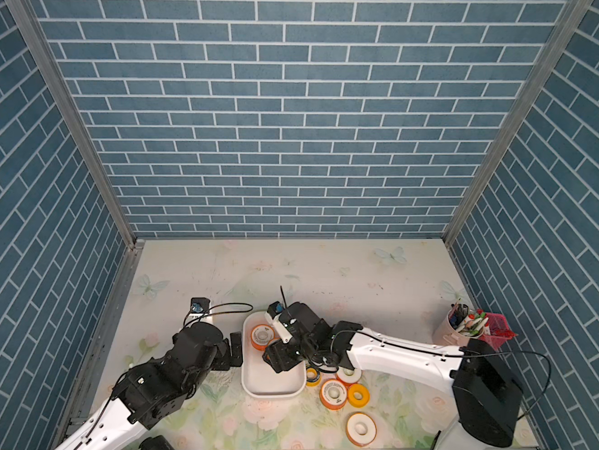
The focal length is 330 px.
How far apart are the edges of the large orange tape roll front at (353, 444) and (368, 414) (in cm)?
7.6
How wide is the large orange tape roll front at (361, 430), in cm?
7.4
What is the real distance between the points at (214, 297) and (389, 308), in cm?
56.1
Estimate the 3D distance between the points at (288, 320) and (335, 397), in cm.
32.7
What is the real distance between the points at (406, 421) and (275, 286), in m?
0.53
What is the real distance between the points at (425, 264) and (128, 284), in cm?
102.4
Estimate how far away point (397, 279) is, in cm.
113.8
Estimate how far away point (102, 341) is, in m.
1.00
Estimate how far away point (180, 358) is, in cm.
52.7
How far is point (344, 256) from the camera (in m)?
1.19
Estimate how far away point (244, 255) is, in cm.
118.8
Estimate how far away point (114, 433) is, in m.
0.45
